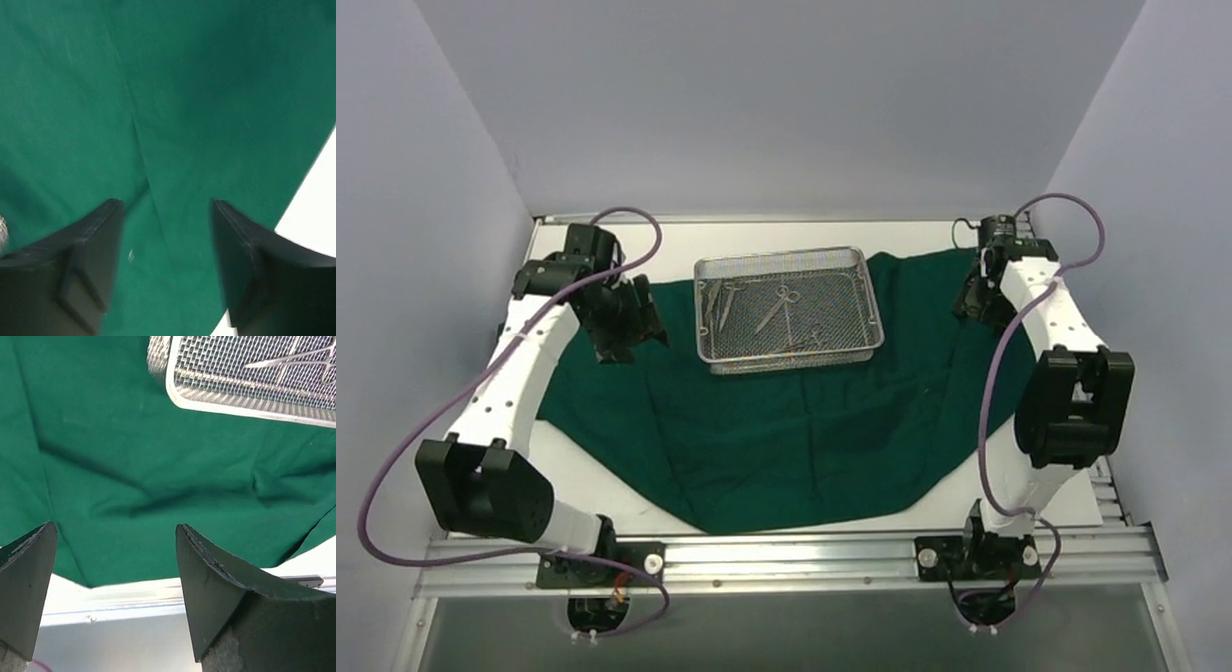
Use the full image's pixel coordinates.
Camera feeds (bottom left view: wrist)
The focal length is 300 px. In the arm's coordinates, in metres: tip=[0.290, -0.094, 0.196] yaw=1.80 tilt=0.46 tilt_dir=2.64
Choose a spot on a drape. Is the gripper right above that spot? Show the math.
Drape: pixel (76, 446)
Going straight down, the gripper lands at: (68, 423)
Error right in the image ≈ 0.006 m
Error up in the image ≈ -0.027 m
Image right, in the arm's axes = (cos(yaw), sin(yaw)) = (cos(1.80), sin(1.80)) = (-0.227, 0.974)
Image up, in the arm's axes = (-sin(yaw), cos(yaw)) = (-0.974, -0.227)
Move = error right × image right + error up × image up = 0.006 × (-0.227, 0.974) + (-0.027) × (-0.974, -0.227) = (0.025, 0.012) m
Target = tip + move = (0.290, -0.094) + (0.025, 0.012) = (0.315, -0.082) m
Distance to move = √(0.025² + 0.012²) = 0.028 m
Lined up (within 0.02 m)? 0.028 ≥ 0.02, so no
